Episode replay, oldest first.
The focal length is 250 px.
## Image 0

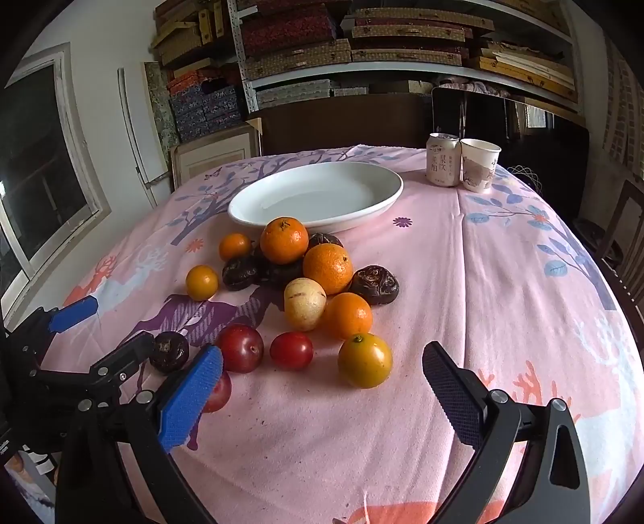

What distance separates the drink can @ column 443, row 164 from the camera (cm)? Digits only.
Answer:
35.5
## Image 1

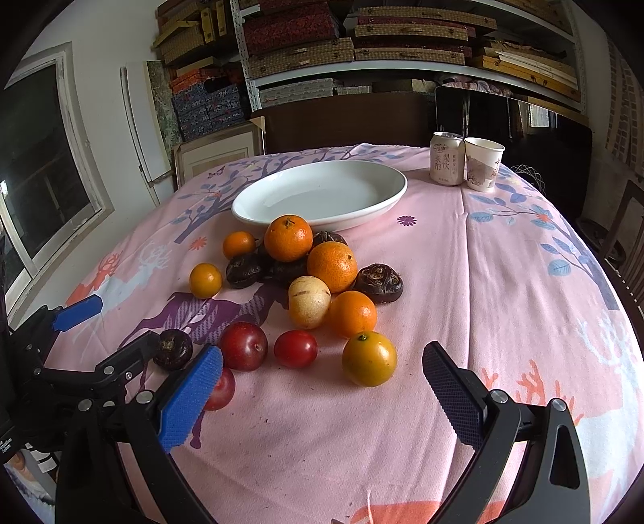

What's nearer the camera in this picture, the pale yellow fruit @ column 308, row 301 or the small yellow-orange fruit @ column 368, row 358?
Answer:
small yellow-orange fruit
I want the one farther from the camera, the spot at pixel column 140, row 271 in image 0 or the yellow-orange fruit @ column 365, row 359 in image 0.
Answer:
spot at pixel column 140, row 271 in image 0
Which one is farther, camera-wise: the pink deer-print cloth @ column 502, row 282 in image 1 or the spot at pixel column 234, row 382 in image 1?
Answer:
pink deer-print cloth @ column 502, row 282 in image 1
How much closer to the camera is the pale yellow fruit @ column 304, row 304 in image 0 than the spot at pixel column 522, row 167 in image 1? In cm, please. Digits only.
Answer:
64.6
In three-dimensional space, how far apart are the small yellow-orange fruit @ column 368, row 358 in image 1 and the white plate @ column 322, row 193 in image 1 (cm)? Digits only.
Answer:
30.5
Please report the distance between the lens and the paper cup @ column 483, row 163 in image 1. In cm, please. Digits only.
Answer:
31.0
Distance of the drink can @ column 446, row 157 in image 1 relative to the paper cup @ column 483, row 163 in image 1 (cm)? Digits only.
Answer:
6.5
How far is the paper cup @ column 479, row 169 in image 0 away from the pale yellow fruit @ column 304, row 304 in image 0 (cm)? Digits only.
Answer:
35.8
